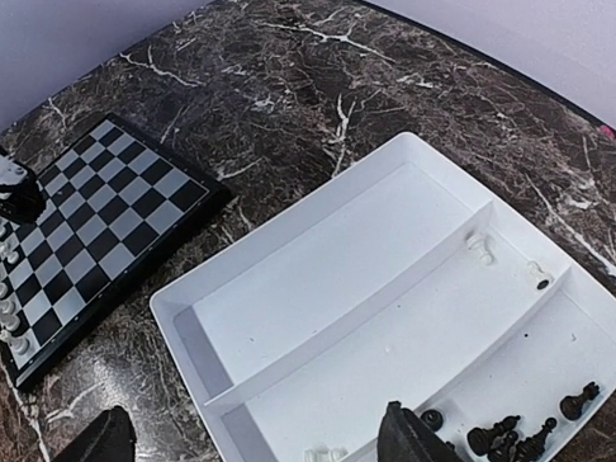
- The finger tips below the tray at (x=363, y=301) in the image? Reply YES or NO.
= YES
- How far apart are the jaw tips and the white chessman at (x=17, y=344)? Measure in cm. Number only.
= 36.3
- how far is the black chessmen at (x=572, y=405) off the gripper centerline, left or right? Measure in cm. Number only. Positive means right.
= 20.3
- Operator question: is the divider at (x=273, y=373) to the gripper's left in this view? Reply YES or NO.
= NO
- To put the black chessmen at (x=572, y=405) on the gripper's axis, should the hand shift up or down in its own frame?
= down
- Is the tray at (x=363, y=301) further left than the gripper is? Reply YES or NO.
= NO
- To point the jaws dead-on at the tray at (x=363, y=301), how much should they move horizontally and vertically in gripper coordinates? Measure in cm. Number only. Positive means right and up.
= (7.5, -9.5)
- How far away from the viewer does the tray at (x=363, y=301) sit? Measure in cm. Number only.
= 29.3
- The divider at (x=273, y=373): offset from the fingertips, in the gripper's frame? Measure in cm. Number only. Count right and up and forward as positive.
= (1.2, -13.9, 15.1)
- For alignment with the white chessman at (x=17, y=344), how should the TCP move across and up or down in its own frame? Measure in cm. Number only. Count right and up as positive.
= (-23.1, -18.4)
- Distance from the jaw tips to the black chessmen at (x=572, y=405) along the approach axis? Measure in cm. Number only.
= 7.3
